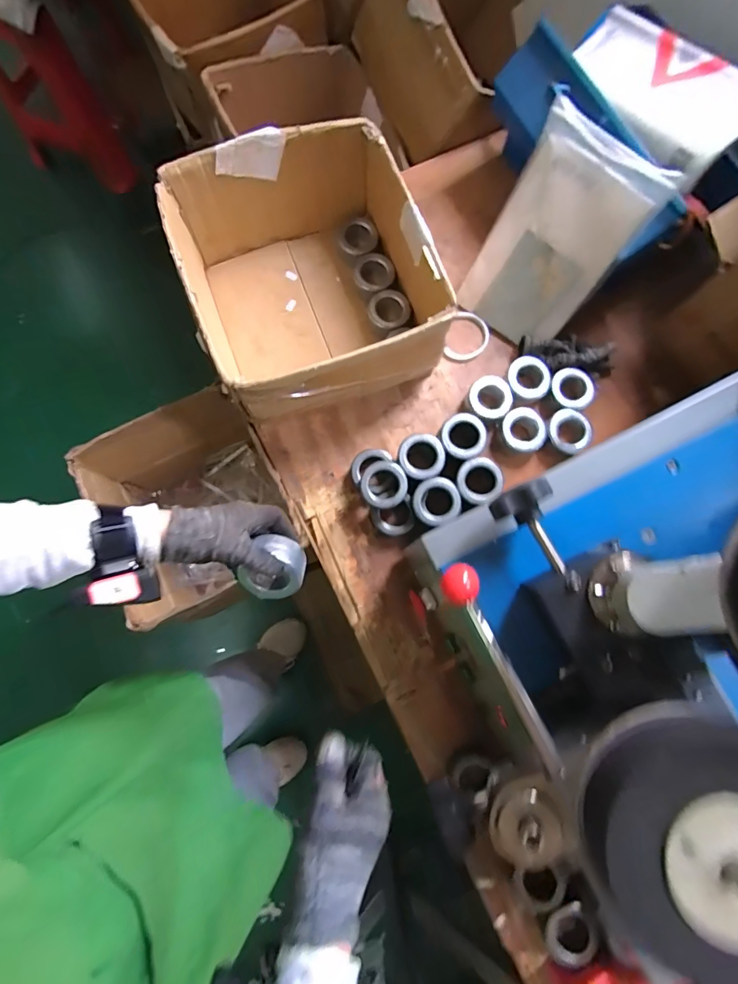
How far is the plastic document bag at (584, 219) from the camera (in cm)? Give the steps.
Edge pixels: (621, 144), (495, 331)
Real size ≈ 34.3 cm
Size in the image = sqrt((621 - 495)^2 + (331 - 144)^2) = 225 px
Focal length ≈ 440 px
Depth = focal length * real size / size in the image = 440 * 34.3 / 225 = 67.1 cm
